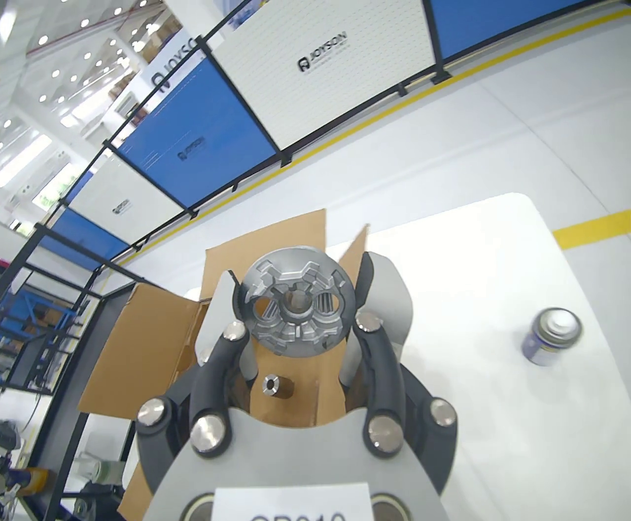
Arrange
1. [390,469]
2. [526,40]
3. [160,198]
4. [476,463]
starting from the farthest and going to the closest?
1. [160,198]
2. [526,40]
3. [476,463]
4. [390,469]

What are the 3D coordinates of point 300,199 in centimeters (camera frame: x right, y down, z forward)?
(-6.7, -51.6, 198.9)

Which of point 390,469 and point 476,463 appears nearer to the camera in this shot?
point 390,469

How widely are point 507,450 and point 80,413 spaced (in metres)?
0.967

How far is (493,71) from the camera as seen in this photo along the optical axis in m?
1.557

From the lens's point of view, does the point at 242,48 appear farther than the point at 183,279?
No

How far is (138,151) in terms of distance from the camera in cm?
236.8

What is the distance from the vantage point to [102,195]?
2733mm

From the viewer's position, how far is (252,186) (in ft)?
8.516

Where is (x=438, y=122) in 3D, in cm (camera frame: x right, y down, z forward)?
(92.5, -98.6, 159.7)

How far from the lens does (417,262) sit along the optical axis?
0.449 m

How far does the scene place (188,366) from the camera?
17.56 inches

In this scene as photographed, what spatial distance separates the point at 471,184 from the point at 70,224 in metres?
4.414

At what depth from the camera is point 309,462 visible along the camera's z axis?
0.171ft

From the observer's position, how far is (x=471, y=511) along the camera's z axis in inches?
10.05

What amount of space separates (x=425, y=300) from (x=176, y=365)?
1.512 feet

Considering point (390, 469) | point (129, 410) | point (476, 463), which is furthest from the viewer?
point (129, 410)

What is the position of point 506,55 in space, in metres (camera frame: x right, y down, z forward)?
(1.505, -1.580, 1.577)

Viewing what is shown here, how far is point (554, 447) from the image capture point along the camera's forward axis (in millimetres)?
243

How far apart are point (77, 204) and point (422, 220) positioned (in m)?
3.893

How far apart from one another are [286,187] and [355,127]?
841mm

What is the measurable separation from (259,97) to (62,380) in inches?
88.65

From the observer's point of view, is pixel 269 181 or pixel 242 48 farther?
pixel 269 181
